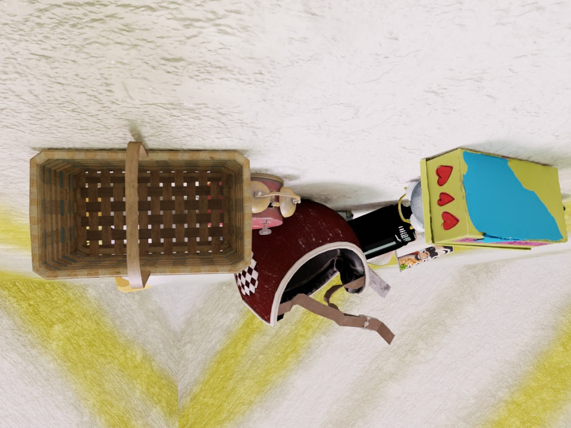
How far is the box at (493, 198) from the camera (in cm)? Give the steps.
Edge pixels: (421, 194), (562, 202)
Physical span ≈ 19.7 cm
Span in pixels = √((562 − 421)² + (202 − 194)²) = 141 px
Focal length ≈ 550 px
Distance from the camera = focal length × physical span / span in pixels = 550 × 19.7 / 141 = 76.8 cm
